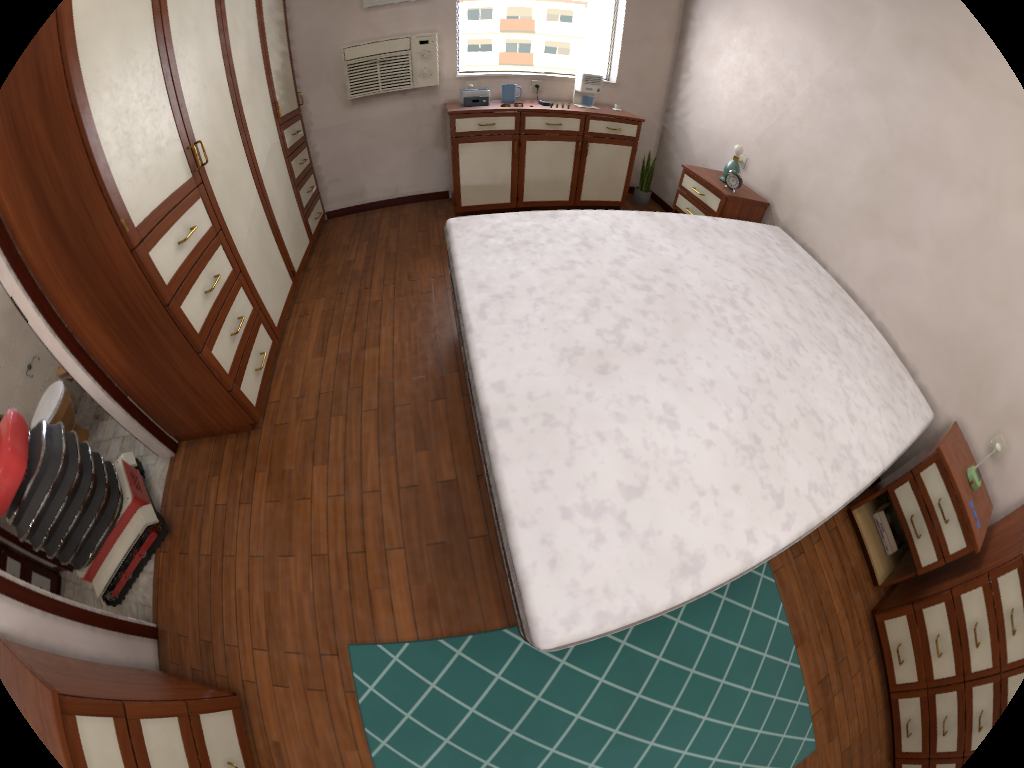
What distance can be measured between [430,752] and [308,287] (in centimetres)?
229.9

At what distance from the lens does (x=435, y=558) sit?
1032 mm

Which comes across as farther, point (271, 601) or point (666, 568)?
point (271, 601)

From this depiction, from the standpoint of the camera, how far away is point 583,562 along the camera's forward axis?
1.807 feet

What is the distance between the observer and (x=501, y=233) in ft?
3.85

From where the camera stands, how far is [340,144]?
6.471 feet

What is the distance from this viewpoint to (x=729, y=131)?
1.65 metres

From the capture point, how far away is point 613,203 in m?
2.44

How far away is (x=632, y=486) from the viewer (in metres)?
0.64

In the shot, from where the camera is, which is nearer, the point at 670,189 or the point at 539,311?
the point at 539,311

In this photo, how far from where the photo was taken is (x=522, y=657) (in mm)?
843

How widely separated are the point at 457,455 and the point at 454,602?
1.708ft

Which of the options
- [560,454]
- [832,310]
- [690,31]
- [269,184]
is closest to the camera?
[560,454]

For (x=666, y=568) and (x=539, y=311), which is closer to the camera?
(x=666, y=568)

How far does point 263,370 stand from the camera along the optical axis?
1.33m

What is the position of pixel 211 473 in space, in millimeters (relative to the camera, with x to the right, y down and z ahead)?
(-1302, 388, 1123)

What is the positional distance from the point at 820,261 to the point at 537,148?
1870 mm

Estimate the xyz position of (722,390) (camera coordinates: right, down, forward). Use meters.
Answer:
(0.526, 0.016, 0.784)

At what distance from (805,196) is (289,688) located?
10.375 feet

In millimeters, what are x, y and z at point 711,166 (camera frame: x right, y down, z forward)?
(1438, -1568, 1952)

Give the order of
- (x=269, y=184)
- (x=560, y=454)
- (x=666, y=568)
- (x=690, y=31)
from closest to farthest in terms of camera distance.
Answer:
(x=666, y=568) < (x=560, y=454) < (x=269, y=184) < (x=690, y=31)

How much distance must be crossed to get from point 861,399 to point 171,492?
9.059ft

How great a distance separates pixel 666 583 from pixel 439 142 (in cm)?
282.4
